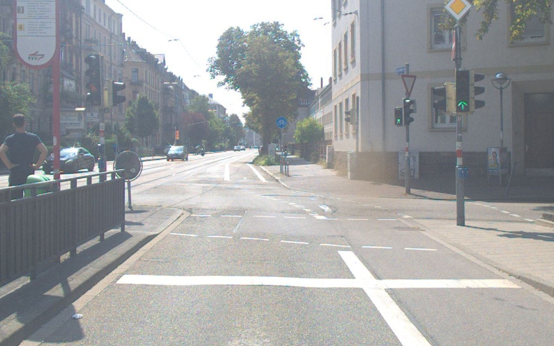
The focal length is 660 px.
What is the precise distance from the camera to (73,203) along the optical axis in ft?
27.3

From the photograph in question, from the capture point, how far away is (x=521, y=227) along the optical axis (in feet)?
41.6

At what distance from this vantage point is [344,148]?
3311cm

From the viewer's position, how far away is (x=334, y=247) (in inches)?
416

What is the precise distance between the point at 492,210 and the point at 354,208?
131 inches

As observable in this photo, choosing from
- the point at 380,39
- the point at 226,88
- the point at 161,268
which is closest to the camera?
the point at 161,268

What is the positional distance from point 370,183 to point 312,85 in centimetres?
4274

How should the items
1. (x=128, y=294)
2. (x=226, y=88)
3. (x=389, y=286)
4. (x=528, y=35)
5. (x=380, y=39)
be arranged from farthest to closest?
1. (x=226, y=88)
2. (x=380, y=39)
3. (x=528, y=35)
4. (x=389, y=286)
5. (x=128, y=294)

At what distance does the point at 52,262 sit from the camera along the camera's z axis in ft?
26.1

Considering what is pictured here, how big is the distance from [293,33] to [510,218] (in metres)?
54.5

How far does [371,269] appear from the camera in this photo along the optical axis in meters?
8.65

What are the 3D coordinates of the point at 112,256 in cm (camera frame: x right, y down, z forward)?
(-213, 102, 864)

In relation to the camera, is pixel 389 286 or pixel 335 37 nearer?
pixel 389 286

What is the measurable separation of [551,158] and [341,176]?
8.81 m

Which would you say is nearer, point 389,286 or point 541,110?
point 389,286

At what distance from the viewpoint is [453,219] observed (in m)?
14.5

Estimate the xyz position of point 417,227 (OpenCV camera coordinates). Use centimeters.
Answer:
(278, 103, 1308)

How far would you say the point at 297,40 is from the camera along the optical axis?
66.4 meters

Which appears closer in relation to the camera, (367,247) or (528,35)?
(367,247)

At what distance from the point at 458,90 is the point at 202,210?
14.2 m

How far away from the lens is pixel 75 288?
22.1ft

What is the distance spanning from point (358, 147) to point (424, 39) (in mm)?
4954

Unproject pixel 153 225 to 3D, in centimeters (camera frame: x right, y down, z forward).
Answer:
(-232, 94, 1248)
